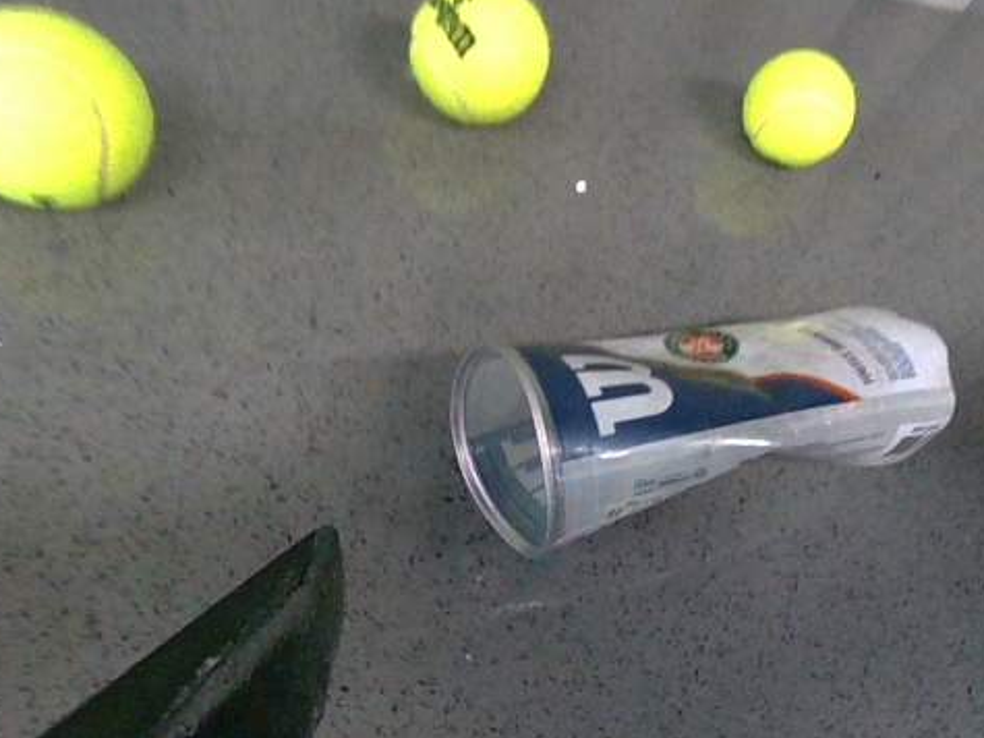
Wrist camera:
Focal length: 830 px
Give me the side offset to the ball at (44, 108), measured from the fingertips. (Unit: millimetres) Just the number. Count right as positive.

-189

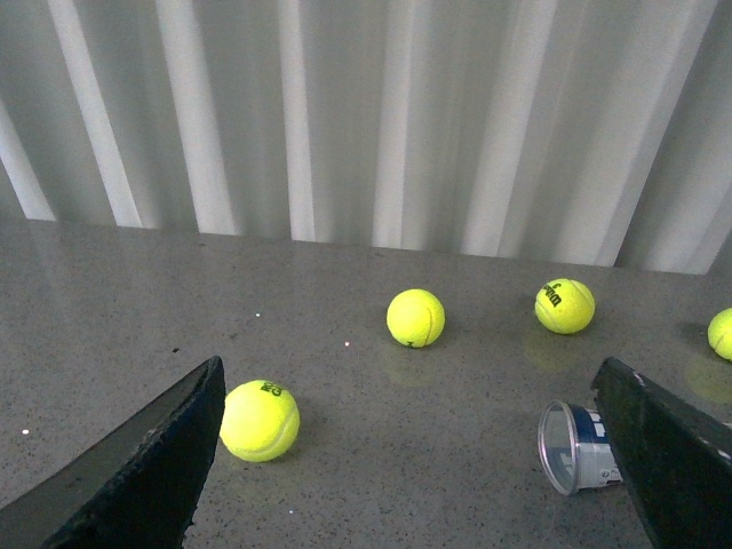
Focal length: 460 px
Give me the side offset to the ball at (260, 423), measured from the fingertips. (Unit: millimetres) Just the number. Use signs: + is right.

-92

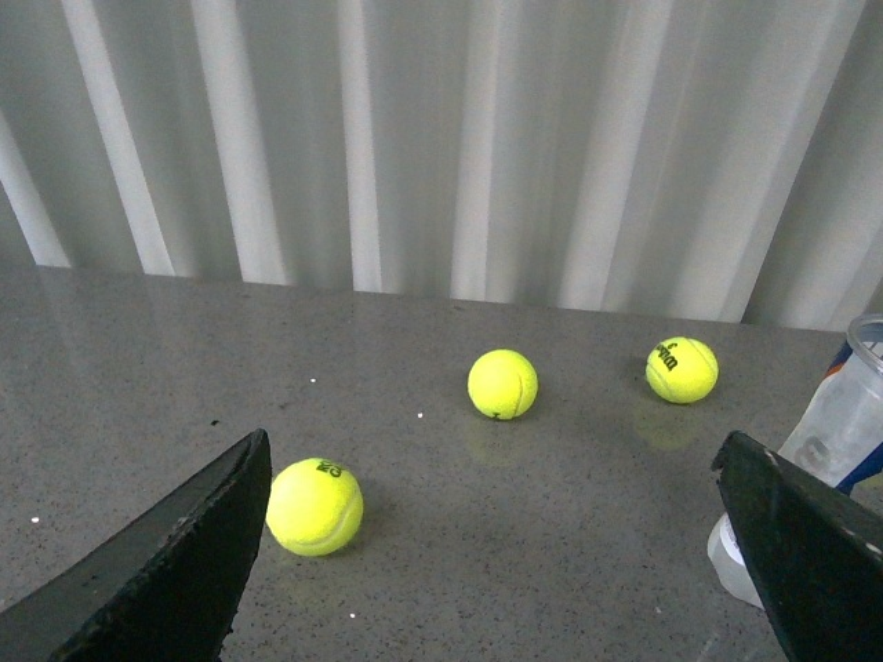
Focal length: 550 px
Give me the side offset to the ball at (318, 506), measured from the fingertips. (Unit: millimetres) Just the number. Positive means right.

-90

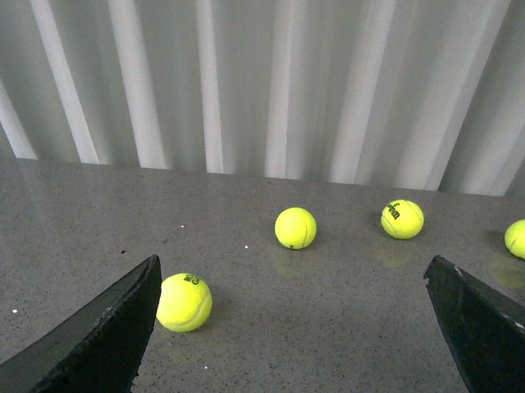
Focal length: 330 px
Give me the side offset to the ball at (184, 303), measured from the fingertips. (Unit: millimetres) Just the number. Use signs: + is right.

-94

